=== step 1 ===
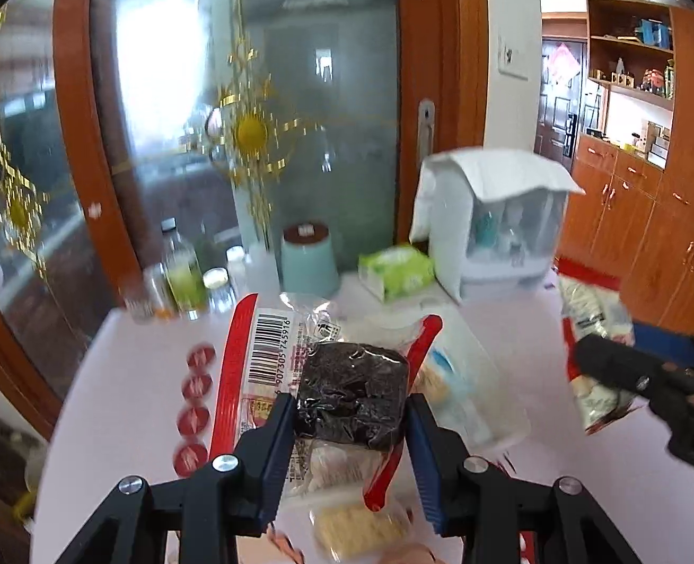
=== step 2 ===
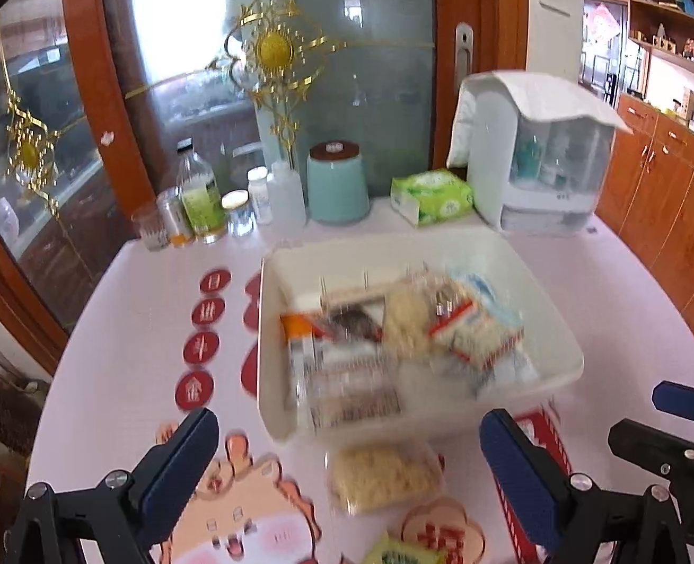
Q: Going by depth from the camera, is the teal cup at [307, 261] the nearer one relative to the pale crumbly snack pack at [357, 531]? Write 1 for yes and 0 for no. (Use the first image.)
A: 0
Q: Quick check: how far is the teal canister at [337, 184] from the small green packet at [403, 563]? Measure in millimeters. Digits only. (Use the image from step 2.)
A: 536
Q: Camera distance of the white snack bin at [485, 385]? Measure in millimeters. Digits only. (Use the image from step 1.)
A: 404
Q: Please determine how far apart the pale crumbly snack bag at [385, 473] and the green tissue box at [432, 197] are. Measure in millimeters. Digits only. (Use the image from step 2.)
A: 452
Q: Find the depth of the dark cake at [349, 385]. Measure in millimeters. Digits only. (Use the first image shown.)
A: 115
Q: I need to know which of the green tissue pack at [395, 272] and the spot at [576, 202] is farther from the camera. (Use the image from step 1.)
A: spot at [576, 202]
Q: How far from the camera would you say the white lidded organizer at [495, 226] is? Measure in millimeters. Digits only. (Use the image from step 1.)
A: 563
